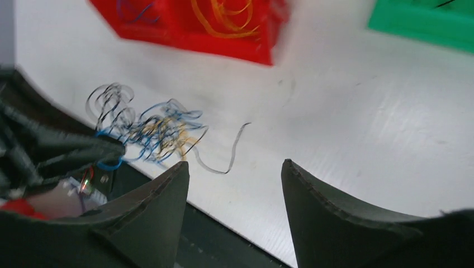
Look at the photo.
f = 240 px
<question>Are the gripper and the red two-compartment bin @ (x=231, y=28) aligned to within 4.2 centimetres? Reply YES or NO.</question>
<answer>YES</answer>
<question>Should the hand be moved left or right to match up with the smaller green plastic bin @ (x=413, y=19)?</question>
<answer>Right</answer>
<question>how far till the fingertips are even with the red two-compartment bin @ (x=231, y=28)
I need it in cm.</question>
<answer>21 centimetres</answer>
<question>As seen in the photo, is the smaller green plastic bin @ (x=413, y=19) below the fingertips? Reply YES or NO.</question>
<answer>NO</answer>
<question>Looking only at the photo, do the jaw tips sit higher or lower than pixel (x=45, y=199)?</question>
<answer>Higher</answer>
